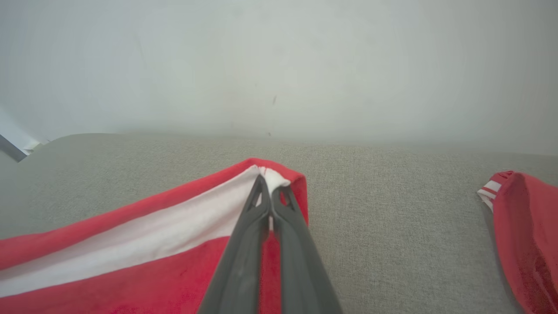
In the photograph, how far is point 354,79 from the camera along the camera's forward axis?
0.36 metres

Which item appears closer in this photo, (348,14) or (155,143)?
(348,14)

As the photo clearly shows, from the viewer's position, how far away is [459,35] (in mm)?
280

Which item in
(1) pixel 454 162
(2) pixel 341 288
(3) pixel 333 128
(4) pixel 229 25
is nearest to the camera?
(2) pixel 341 288

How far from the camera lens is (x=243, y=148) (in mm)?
348

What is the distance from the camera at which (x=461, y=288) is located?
0.536ft

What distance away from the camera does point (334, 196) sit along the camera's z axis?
0.24m

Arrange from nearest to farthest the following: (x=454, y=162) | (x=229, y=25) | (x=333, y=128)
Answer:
(x=454, y=162), (x=229, y=25), (x=333, y=128)

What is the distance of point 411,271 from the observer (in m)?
0.18

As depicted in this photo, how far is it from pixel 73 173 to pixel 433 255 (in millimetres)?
553

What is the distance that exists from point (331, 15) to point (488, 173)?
0.29 metres

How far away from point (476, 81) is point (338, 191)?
0.28 metres

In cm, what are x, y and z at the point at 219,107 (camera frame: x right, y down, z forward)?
(-13.5, -14.5, 47.3)

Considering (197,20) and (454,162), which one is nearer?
(454,162)

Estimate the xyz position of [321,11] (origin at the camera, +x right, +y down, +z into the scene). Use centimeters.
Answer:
(6.0, -23.5, 30.6)

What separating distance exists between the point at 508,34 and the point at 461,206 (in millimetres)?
253

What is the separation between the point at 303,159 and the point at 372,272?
0.553ft

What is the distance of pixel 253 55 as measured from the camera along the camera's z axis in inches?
14.75

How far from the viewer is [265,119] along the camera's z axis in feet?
1.52

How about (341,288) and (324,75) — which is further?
(324,75)

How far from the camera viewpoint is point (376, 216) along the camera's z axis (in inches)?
8.62

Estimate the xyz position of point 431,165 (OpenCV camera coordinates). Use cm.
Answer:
(18.8, -1.0, 26.2)

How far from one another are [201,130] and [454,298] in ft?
1.78
